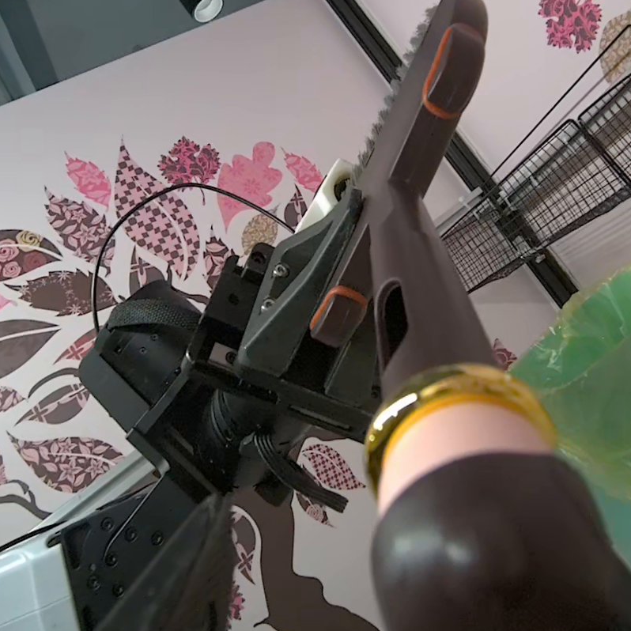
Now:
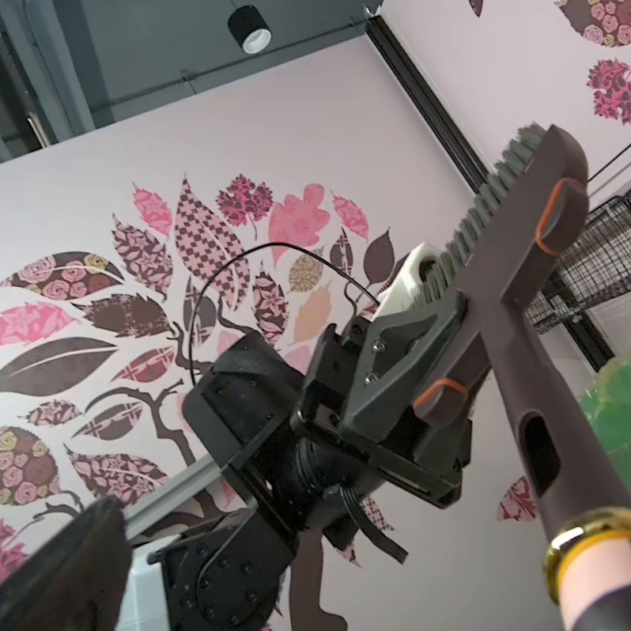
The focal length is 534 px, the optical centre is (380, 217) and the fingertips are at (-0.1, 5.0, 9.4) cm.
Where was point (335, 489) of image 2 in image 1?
[249, 438]
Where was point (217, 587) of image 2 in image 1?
[126, 563]
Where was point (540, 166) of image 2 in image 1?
[436, 25]
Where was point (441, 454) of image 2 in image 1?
[356, 382]
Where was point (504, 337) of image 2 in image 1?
[384, 213]
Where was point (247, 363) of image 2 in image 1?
[141, 313]
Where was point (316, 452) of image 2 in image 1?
[229, 402]
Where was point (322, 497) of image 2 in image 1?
[239, 451]
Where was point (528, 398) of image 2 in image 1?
[392, 269]
